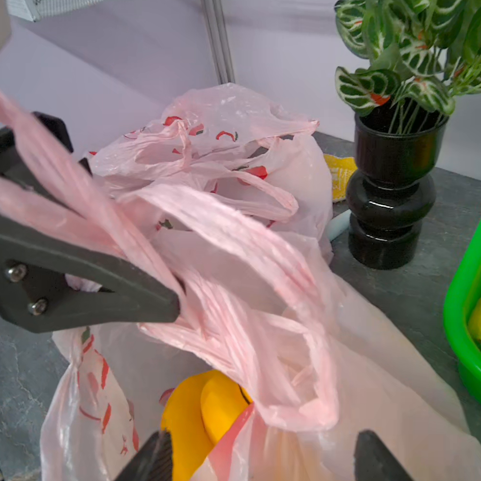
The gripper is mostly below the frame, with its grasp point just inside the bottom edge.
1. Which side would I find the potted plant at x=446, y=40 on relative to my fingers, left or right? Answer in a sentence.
The potted plant at x=446, y=40 is positioned to the gripper's right.
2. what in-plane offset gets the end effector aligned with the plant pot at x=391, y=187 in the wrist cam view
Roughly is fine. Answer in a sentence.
In the wrist camera view, aligning the jaws with the plant pot at x=391, y=187 takes a move of 0.14 metres right and 0.00 metres up.
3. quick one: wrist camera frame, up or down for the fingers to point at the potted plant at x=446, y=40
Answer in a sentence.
For the fingers to point right at the potted plant at x=446, y=40, the wrist-cam view says move up.
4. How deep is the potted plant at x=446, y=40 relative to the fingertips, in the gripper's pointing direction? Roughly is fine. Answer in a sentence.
The potted plant at x=446, y=40 lies ahead of the gripper tips, along the gripper axis, by 0.24 metres.
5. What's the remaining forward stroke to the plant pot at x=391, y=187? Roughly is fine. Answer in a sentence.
Along the tool axis, the plant pot at x=391, y=187 sits beyond the tool tip by 0.30 metres.
